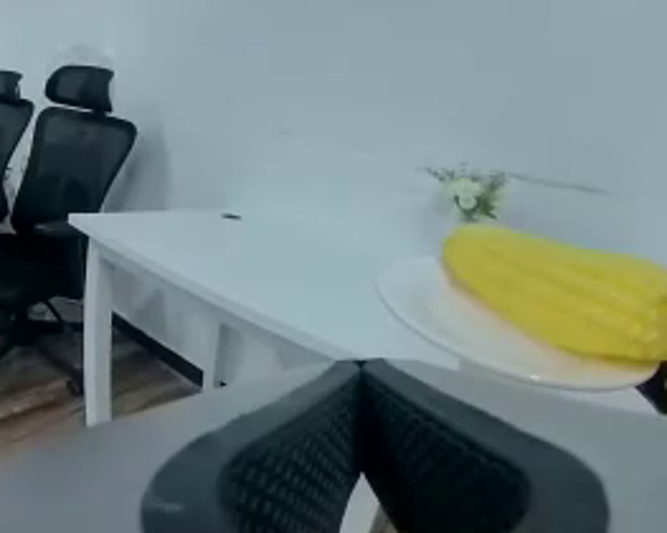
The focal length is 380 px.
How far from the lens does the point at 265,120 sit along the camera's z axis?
1301 millimetres

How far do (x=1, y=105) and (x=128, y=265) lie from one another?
1.752 m

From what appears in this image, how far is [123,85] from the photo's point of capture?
5.382 feet

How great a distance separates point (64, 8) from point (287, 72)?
199.0 cm

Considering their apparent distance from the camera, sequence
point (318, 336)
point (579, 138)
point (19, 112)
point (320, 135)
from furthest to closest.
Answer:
point (19, 112)
point (320, 135)
point (579, 138)
point (318, 336)

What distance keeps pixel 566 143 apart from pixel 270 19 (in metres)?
1.119

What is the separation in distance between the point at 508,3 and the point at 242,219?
110.1 cm

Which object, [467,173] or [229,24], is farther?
[229,24]

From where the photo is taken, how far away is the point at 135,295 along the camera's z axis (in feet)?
5.787

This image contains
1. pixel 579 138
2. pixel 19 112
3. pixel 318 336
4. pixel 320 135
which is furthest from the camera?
pixel 19 112

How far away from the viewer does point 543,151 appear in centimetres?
93.6

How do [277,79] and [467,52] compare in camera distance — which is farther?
[277,79]

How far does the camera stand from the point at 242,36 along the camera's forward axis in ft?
4.231

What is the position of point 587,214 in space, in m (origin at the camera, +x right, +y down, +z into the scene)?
(0.691, -0.116, 0.923)

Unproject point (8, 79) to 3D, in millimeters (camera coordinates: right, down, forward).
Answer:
(-1786, -902, 1564)

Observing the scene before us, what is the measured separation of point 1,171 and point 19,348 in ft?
3.034

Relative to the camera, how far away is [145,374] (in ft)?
5.304

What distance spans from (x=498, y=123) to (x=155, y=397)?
160.7 centimetres

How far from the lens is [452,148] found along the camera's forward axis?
1.043m

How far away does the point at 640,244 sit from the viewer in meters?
0.875

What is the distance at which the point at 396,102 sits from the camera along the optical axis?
108.6 centimetres

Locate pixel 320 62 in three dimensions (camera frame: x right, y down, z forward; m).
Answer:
(-0.048, -0.684, 1.167)

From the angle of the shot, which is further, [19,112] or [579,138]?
[19,112]
